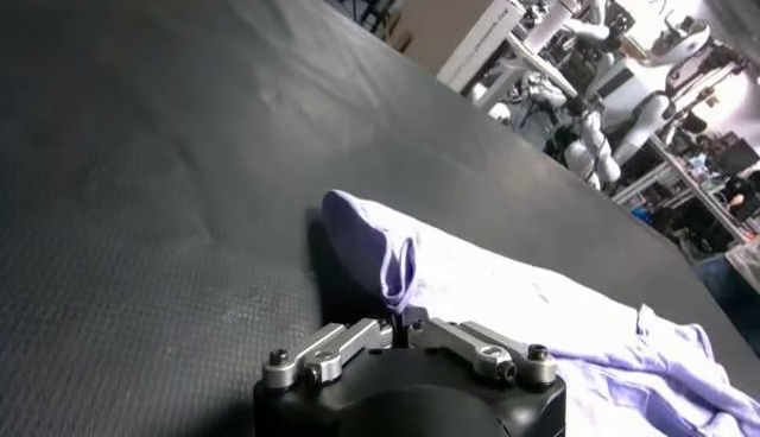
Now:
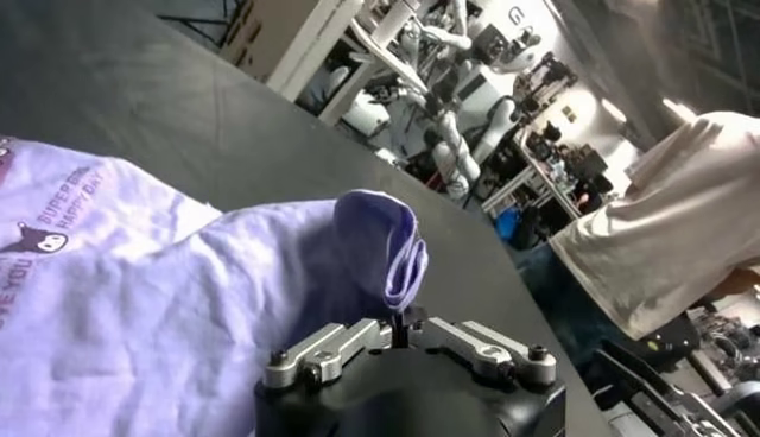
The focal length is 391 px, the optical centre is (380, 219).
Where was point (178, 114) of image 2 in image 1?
[468, 157]
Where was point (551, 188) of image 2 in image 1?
[693, 186]
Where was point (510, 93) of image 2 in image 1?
[662, 87]
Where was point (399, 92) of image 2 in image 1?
[530, 90]
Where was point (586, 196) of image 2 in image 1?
[740, 197]
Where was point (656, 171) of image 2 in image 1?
out of view
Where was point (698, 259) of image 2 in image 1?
out of view
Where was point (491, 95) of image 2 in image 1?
[638, 91]
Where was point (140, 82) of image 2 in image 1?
[441, 132]
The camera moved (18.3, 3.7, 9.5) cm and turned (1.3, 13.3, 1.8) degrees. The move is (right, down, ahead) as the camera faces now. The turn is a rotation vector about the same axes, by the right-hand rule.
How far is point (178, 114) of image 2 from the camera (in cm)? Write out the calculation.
In image 1: (468, 157)
Lens distortion: small
Without the rotation = (468, 157) rotated by (-1.3, -13.3, -1.8) degrees = (374, 166)
Parallax in x = 374 - 178 = 196 px
Pixels from centre = 374 - 380 = -6 px
Depth = (focal length * move right - pixels from centre * move ahead) / parallax = (391 * 18.3 - (-6) * 9.5) / 196 = (7155.3 - (-57)) / 196 = 7212.3 / 196 = 36.8 cm
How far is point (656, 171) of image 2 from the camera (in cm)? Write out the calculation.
In image 1: out of view, so can't triangulate
Estimated depth ~ 105.5 cm
